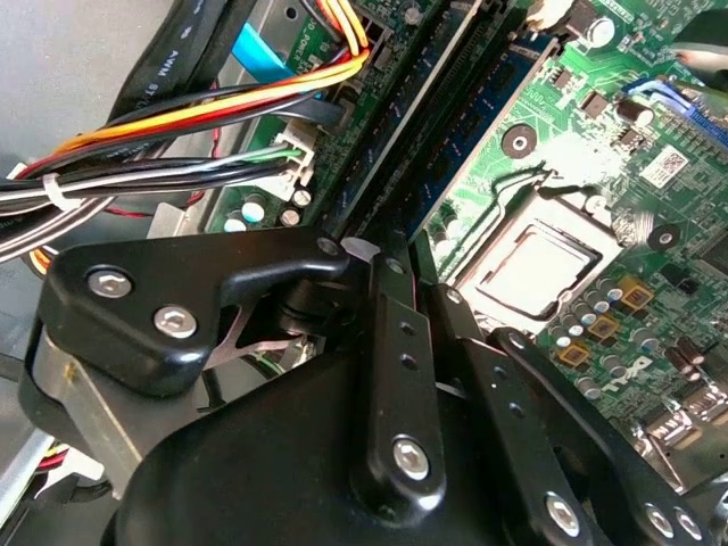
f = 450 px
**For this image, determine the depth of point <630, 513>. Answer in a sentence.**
Point <630, 513> is at a depth of 7.9 centimeters.

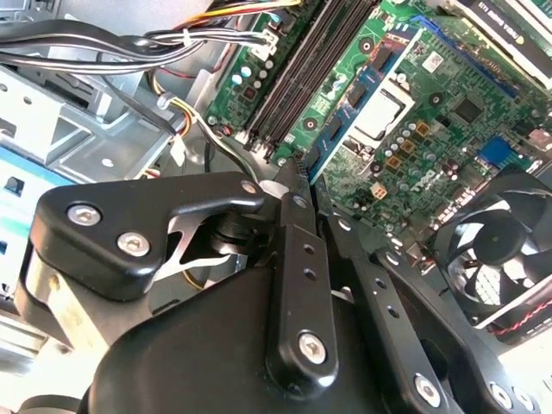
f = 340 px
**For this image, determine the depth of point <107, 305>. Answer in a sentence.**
Point <107, 305> is at a depth of 7.2 centimeters.

